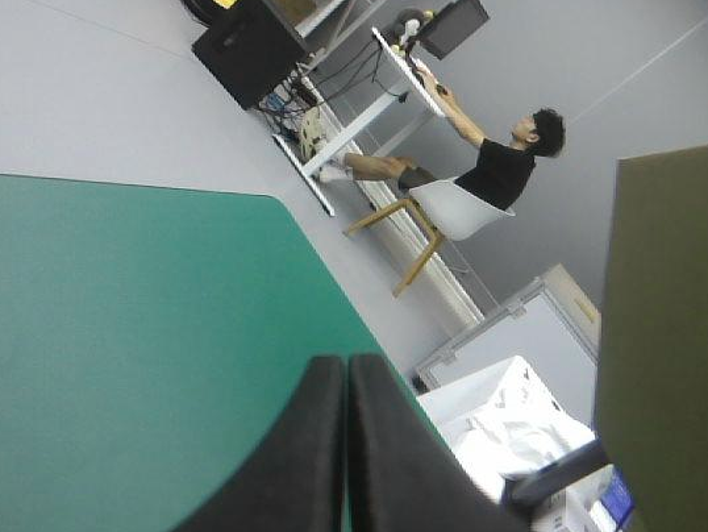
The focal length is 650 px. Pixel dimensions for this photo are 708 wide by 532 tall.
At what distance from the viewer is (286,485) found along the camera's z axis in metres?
0.077

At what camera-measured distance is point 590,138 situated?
3.134 metres

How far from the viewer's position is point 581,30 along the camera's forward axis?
307.2 centimetres

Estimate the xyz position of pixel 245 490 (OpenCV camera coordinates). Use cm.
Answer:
(-1.2, 2.6, 7.6)

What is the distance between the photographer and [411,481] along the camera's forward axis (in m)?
0.078

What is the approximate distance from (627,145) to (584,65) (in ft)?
1.413

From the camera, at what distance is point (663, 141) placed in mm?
3044

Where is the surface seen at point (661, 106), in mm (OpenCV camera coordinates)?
(1422, -744, 3028)

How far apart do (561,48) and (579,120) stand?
1.176 feet

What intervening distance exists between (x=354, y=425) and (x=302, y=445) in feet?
0.044

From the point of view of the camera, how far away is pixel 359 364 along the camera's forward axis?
0.112 meters

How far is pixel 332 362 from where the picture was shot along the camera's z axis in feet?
0.376

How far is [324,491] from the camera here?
0.077 meters

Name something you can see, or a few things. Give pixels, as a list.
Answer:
- board [698, 368]

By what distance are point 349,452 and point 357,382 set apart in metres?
0.011
